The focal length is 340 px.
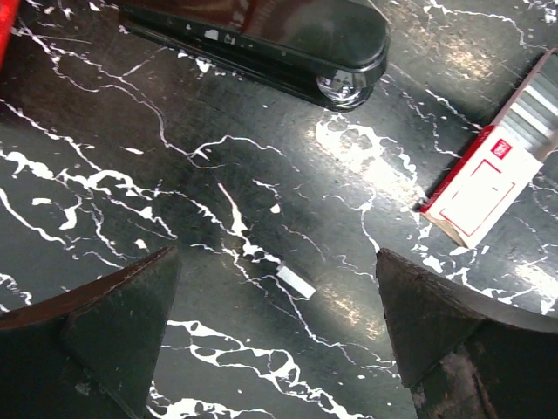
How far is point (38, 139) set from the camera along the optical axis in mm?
209

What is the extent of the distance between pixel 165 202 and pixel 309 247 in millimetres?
97

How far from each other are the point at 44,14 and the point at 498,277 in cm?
33.0

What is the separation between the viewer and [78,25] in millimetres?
200

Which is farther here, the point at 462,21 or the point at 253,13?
the point at 462,21

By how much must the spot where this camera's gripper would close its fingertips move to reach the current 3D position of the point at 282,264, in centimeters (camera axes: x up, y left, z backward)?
(-1.4, -0.3, -7.4)

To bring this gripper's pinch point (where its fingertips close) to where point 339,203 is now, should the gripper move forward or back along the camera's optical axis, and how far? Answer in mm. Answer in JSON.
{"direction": "forward", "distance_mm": 69}

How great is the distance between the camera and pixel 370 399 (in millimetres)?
240

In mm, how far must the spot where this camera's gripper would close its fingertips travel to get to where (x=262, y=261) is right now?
76

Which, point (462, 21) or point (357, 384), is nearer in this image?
point (462, 21)

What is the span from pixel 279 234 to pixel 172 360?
0.12 meters

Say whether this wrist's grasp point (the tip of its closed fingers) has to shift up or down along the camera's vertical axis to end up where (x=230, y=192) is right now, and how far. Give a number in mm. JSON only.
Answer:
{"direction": "up", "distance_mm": 32}

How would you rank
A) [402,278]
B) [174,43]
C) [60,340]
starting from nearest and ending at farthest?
[60,340]
[402,278]
[174,43]

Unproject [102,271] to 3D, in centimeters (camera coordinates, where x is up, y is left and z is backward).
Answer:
(-3.8, 11.7, -22.2)

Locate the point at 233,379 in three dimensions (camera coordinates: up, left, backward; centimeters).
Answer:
(-11.6, 3.3, -23.5)

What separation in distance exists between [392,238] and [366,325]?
0.203 feet

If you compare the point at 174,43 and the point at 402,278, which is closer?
the point at 402,278

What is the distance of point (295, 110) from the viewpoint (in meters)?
0.21

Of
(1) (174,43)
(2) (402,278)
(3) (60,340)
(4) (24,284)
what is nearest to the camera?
(3) (60,340)

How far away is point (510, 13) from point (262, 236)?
20.3 cm

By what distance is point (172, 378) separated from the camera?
235mm

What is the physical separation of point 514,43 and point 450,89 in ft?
0.15

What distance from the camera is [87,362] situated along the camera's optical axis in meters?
0.08

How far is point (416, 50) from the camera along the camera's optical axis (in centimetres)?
20.5

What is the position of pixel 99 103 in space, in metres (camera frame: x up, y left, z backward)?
(0.067, 0.111, -0.207)

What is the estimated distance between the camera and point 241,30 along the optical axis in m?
0.15

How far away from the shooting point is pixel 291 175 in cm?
21.5
